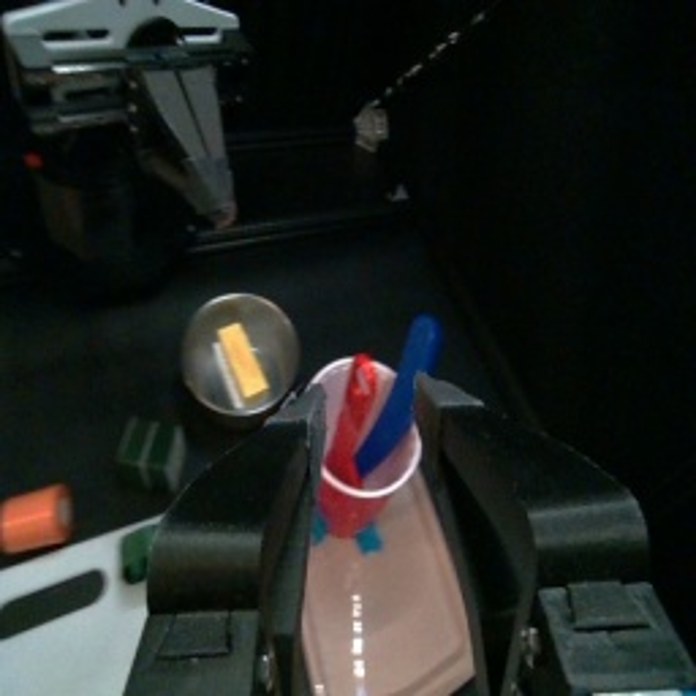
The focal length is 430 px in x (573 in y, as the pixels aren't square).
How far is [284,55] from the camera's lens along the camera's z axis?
2.083 ft

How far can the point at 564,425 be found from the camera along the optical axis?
492mm

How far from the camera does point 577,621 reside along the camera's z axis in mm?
68

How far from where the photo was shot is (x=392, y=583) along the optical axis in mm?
409

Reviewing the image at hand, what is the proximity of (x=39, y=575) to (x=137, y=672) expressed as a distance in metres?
0.400

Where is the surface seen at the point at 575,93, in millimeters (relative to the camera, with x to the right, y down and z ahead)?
(222, -187, 418)

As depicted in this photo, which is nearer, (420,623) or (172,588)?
(172,588)

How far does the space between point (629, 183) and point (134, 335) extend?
53.7 cm

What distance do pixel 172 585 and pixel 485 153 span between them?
54.2cm

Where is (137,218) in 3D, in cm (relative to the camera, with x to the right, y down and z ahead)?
(-25.5, -11.4, 50.8)

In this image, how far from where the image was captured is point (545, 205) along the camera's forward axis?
0.468 metres

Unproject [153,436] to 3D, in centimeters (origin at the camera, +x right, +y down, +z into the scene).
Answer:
(-18.8, 6.5, 40.6)

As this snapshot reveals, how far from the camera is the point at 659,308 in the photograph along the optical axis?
0.385 meters

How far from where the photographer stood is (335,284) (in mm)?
591

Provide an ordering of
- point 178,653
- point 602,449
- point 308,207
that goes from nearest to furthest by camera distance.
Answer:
point 178,653, point 602,449, point 308,207

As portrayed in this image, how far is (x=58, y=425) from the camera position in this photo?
1.433ft

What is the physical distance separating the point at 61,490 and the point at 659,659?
45.0cm

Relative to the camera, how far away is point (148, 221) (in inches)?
20.97

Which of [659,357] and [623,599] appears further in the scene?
[659,357]

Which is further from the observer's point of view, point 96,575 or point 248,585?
point 96,575

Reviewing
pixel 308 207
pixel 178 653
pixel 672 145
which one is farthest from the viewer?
pixel 308 207

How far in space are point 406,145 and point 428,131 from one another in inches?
2.21

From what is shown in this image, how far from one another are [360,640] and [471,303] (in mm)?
355
